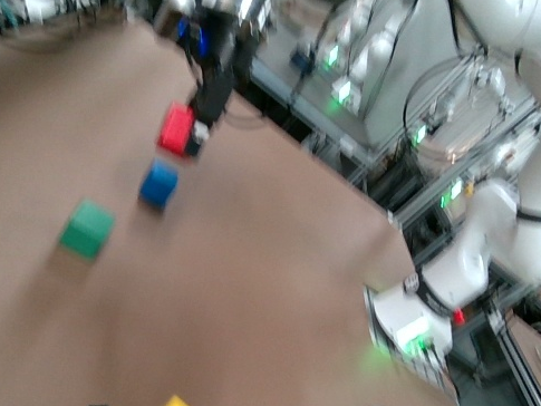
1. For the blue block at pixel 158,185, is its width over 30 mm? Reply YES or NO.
YES.
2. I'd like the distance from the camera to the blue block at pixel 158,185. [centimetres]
74.1
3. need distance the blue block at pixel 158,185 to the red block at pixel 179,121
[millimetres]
184
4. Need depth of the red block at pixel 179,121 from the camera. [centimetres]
58.2
